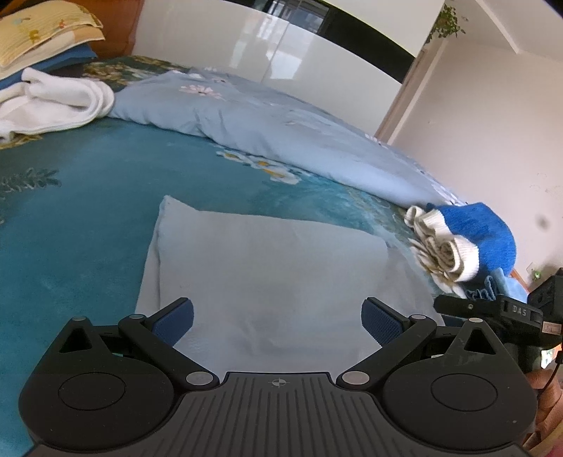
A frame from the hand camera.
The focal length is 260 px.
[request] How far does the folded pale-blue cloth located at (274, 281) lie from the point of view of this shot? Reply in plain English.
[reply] Its depth is about 22.6 centimeters.
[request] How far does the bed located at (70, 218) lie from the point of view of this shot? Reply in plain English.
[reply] Its depth is about 19.8 centimeters.
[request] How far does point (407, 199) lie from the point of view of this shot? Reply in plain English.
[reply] Its depth is about 62.9 centimeters.
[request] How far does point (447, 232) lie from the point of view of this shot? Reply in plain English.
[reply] Its depth is about 49.9 centimeters.
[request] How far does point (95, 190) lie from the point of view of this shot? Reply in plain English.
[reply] Its depth is about 24.4 centimeters.
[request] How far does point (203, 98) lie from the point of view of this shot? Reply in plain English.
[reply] Its depth is about 47.7 centimeters.
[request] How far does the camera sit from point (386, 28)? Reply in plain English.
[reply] It's roughly 141.7 centimeters from the lens.
